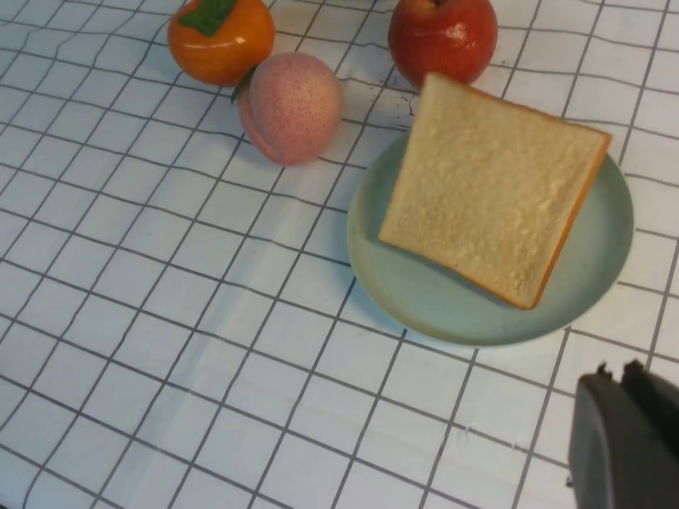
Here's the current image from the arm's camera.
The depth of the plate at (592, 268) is forty centimetres.
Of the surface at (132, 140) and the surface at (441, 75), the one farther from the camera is the surface at (132, 140).
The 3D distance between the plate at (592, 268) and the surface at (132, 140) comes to thirty-nine centimetres.
